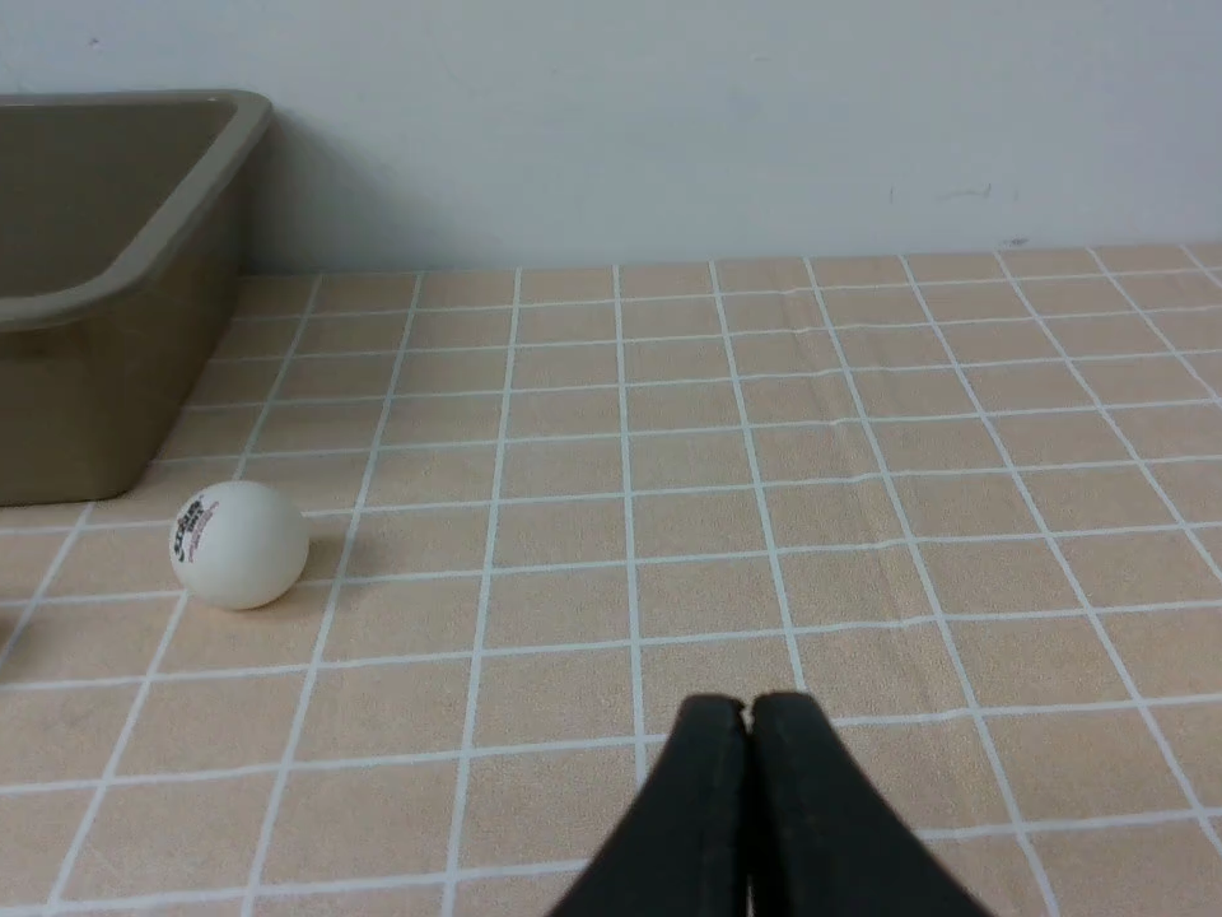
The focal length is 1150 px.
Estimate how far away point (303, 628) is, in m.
0.362
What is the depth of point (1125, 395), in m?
0.469
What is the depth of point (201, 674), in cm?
34.5
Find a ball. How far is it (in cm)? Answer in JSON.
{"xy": [242, 526], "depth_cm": 34.9}
